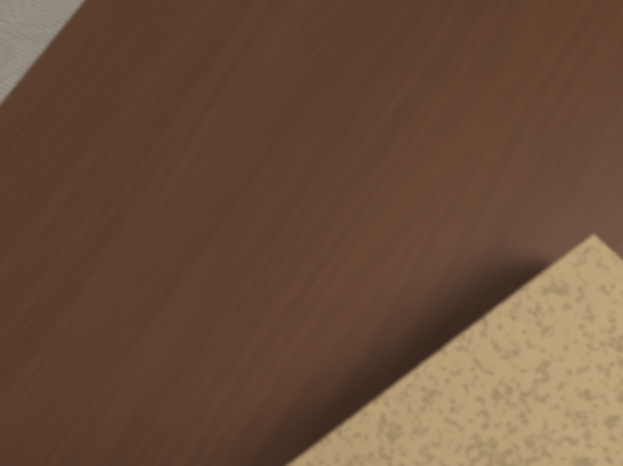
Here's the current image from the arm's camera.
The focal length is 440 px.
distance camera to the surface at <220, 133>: 26.4 centimeters
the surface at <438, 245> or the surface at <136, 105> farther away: the surface at <136, 105>
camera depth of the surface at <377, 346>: 20.4 centimeters
